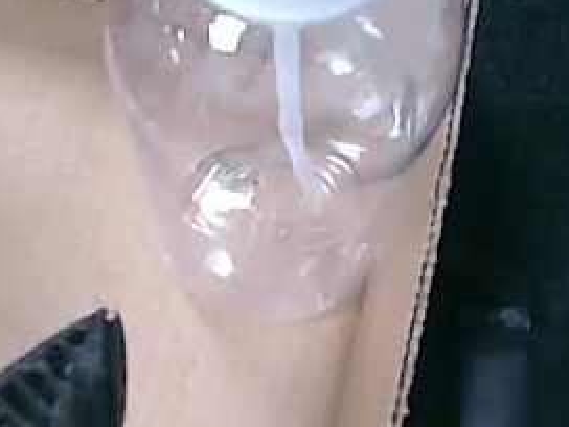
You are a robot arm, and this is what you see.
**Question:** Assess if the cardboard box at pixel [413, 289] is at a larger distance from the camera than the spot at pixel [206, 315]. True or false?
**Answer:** false

